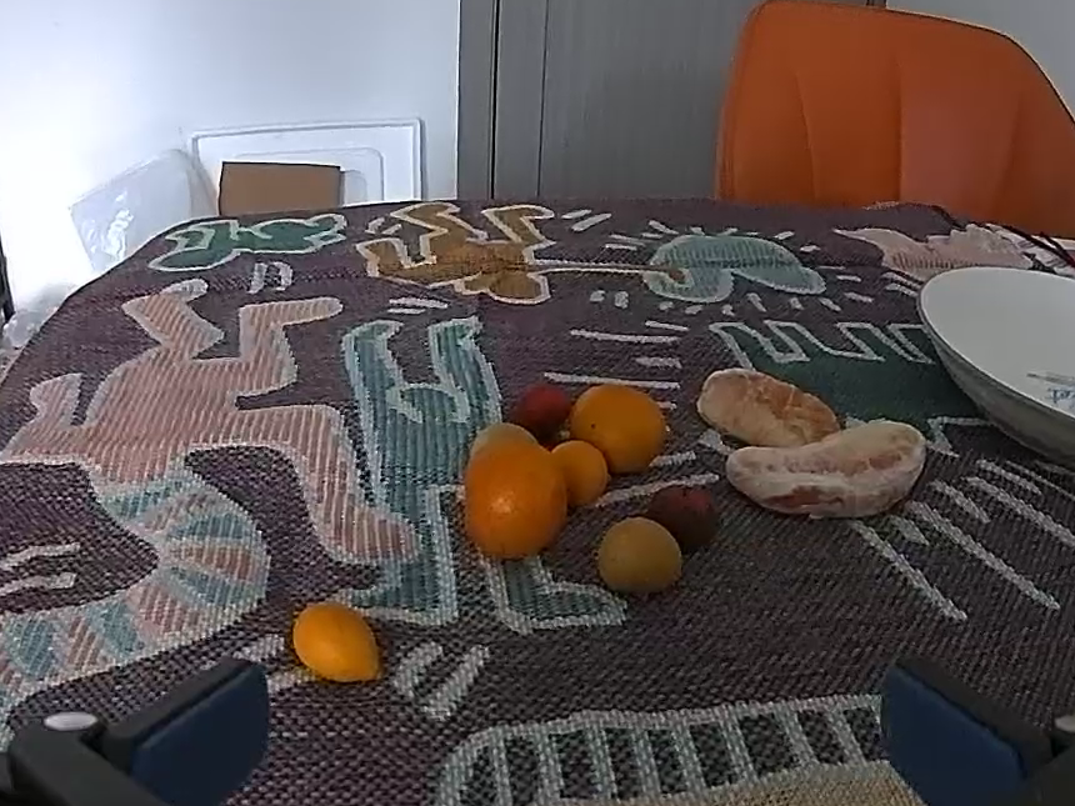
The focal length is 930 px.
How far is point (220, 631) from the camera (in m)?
0.27
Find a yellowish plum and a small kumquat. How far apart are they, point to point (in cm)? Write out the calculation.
Yellowish plum: at (638, 556), depth ≈ 30.3 cm
Small kumquat: at (335, 640), depth ≈ 26.0 cm
Difference in the image plane ≈ 9.2 cm
Depth difference = 30.3 − 26.0 = 4.3 cm
Total distance = √(difference in the image plane² + depth difference²) = √(9.2² + 4.3²) = 10.2 cm
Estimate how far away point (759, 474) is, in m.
0.35
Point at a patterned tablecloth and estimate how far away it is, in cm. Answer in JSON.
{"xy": [291, 425], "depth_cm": 37.5}
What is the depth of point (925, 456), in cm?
38.8
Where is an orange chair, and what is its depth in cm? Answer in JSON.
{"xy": [904, 119], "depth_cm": 94.4}
